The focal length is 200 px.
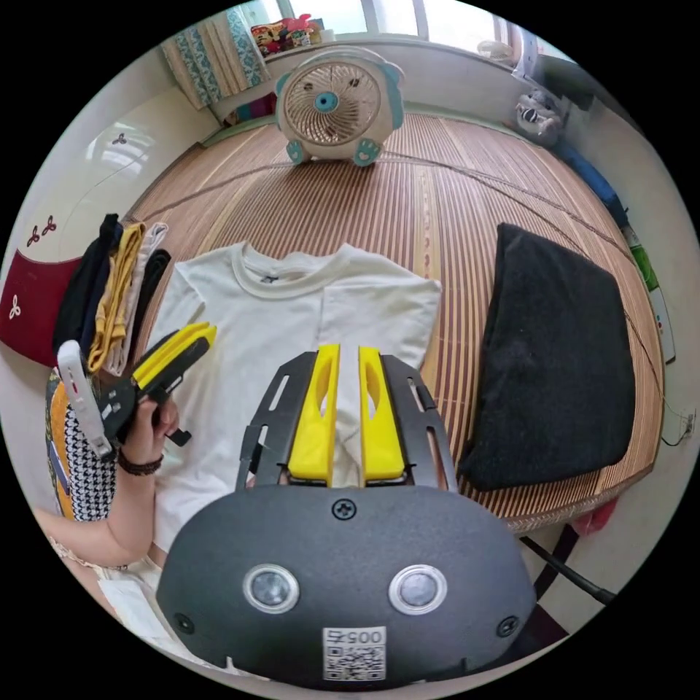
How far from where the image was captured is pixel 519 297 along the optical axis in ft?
0.617

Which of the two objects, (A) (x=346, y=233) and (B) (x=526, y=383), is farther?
(A) (x=346, y=233)

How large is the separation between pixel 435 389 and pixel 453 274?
0.526ft

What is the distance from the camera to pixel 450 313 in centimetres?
24.1

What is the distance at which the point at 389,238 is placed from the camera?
0.923 feet

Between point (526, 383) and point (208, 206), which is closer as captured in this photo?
point (526, 383)

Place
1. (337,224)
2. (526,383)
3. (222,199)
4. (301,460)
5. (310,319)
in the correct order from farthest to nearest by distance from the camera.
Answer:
(222,199)
(337,224)
(310,319)
(526,383)
(301,460)

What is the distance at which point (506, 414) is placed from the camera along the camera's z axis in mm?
164

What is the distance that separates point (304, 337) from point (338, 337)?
0.147 ft

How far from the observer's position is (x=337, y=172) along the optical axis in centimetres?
35.0

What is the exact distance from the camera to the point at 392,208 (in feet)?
0.974

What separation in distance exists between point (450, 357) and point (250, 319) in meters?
0.275

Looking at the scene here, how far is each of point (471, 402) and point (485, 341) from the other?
7.3cm

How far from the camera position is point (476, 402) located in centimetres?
20.7

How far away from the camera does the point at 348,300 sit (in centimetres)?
26.3

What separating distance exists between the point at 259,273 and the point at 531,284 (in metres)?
0.383

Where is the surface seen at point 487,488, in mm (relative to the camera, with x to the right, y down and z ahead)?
(140, 140, 156)

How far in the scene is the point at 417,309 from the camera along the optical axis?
24.8 cm

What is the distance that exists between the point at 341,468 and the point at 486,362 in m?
0.200

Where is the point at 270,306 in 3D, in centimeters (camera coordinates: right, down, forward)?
(-11.7, -6.7, 27.2)

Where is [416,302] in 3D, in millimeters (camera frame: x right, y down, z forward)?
(83, -65, 250)

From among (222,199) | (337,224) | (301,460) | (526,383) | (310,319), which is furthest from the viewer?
(222,199)

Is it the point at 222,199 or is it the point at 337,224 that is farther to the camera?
the point at 222,199
